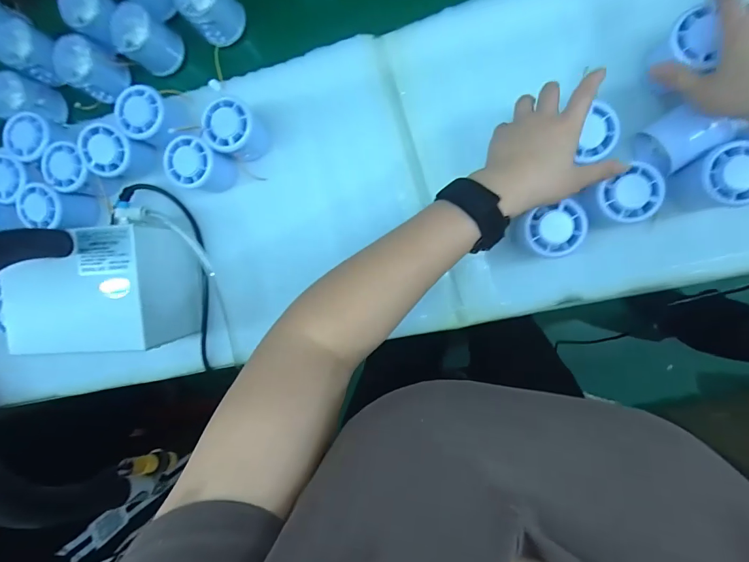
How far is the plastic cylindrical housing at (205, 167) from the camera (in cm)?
42.9
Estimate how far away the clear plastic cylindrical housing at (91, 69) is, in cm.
46.7
